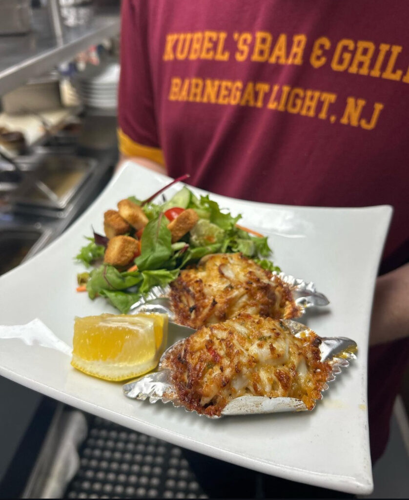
**Say the depth of the lemon wedge. [m] Number only.**
0.319

**How far from the camera would you say the baked crab cake located at (245, 364) is? [m] Number only.**
0.307

**What's the camera depth reading for the spot at (90, 245)? [m] Number only.**
0.396

**Guess how far the spot at (128, 119) is from the lens. [m] Number only.**
0.471

**What is the distance between the camera and the mixed green lettuce? [m] Number only.**
0.385

**I want to know how far the lemon wedge located at (119, 344) is from the cucumber slice located at (178, 200). [m] Number only.**
0.137

